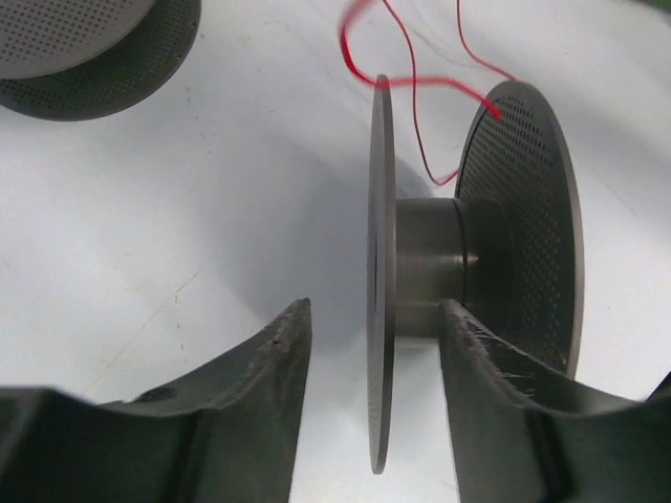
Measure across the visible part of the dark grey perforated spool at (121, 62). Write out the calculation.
Physical size ≈ 15.4 cm
Endpoints: (10, 108), (196, 32)
Size in the image = √((196 - 10)² + (108 - 32)²) = 201 px
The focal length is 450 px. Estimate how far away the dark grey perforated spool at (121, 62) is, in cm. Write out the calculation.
Depth = focal length · physical size / size in the image = 450 · 15.4 / 201 = 34.5 cm
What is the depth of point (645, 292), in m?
0.356
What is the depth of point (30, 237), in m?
0.333
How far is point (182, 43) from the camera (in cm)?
36.0
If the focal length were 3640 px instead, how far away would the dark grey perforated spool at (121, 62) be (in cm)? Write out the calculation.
Depth = focal length · physical size / size in the image = 3640 · 15.4 / 201 = 278.9 cm
